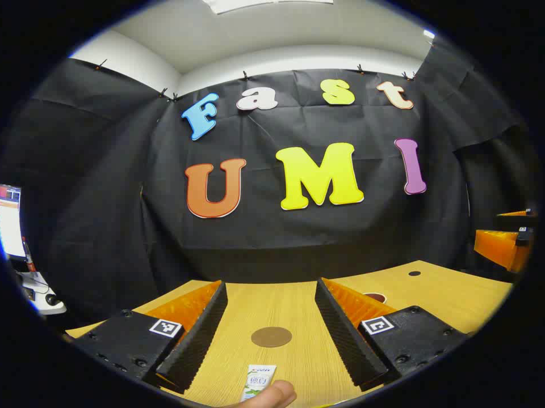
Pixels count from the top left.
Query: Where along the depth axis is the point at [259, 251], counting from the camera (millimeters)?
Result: Roughly 672 millimeters.
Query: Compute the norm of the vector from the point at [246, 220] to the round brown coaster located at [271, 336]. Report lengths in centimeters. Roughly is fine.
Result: Roughly 48 centimeters.
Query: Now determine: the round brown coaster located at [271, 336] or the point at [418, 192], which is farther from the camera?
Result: The point at [418, 192].
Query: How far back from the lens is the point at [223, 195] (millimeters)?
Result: Roughly 719 millimeters.
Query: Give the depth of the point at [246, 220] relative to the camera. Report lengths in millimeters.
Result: Roughly 692 millimeters.
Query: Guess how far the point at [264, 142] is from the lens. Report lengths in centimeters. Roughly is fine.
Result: Roughly 74 centimeters.
